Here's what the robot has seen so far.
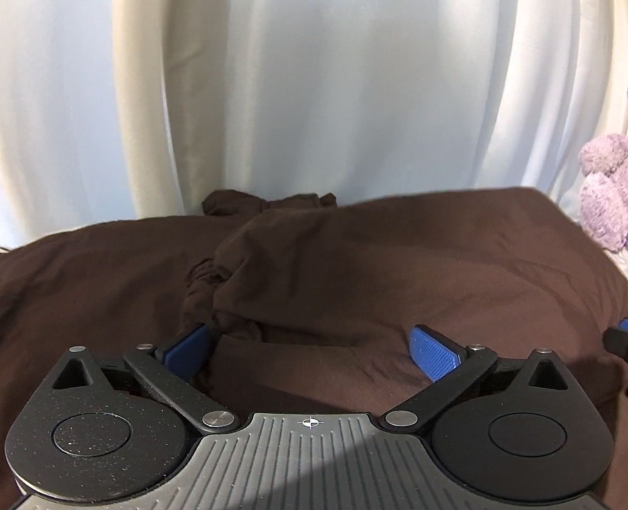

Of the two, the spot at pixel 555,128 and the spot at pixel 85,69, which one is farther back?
The spot at pixel 555,128
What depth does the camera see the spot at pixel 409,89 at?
About 36.1cm
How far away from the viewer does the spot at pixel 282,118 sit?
About 36.6cm
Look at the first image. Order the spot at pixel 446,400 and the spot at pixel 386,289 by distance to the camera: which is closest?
The spot at pixel 446,400
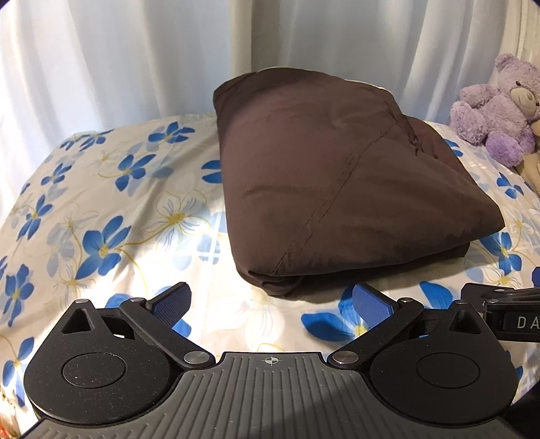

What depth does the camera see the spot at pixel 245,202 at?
About 21.9cm
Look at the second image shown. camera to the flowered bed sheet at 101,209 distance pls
About 33.9cm
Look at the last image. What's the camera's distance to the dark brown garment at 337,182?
About 21.0cm
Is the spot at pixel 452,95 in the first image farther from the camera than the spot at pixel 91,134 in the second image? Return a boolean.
False
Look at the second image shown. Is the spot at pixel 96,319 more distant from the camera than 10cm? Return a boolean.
False
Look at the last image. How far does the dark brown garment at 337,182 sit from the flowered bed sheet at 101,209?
About 36.0cm
